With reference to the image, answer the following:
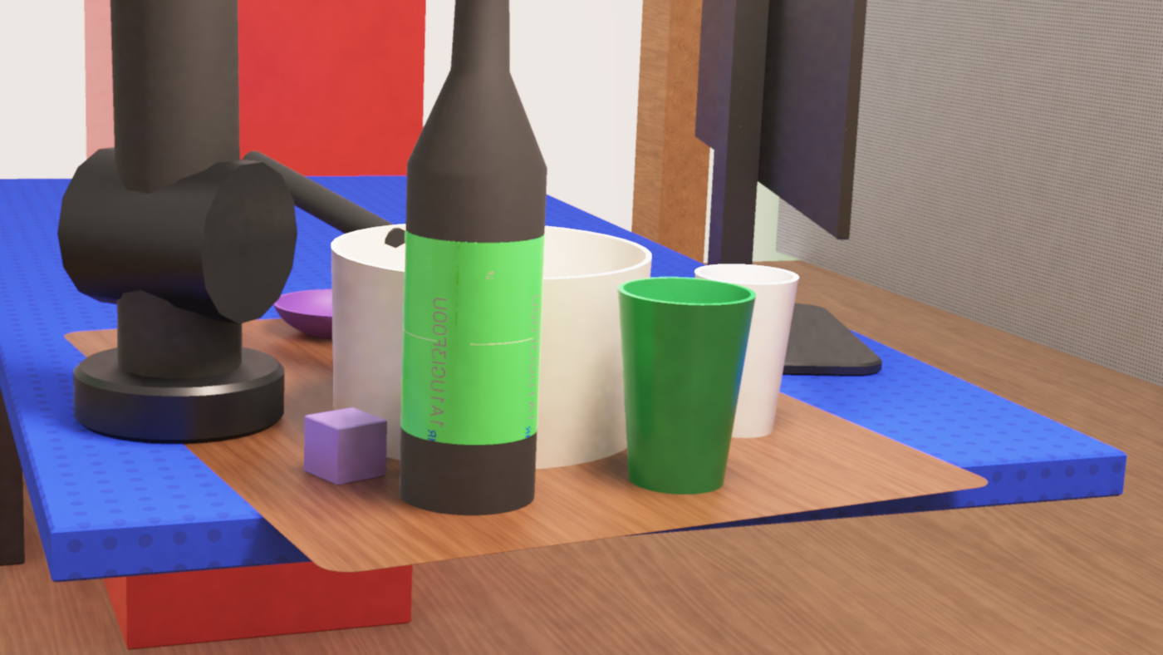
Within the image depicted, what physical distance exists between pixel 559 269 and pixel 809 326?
0.995 feet

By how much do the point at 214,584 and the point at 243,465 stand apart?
6.036 ft

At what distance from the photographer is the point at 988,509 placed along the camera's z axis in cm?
371.8

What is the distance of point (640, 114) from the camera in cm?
454.6

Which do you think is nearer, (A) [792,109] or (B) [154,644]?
(A) [792,109]

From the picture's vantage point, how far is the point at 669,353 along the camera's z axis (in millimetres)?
1034

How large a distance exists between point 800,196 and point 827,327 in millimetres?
235

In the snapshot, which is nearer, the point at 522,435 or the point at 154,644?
the point at 522,435

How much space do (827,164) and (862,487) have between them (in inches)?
8.79

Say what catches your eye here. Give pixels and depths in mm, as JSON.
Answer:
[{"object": "monitor", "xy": [784, 141], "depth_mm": 1319}]

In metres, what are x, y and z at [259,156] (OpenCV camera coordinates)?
(-0.231, -0.122, 1.328)

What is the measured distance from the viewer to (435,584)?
3.163m

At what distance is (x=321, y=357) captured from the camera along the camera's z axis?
134.8 cm

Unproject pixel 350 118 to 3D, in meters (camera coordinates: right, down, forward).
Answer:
(-0.346, -0.312, 2.770)

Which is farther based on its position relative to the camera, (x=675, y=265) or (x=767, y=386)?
(x=675, y=265)

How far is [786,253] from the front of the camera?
652.4 cm

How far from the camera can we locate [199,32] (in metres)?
1.087

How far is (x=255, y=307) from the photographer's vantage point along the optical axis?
1.139 m
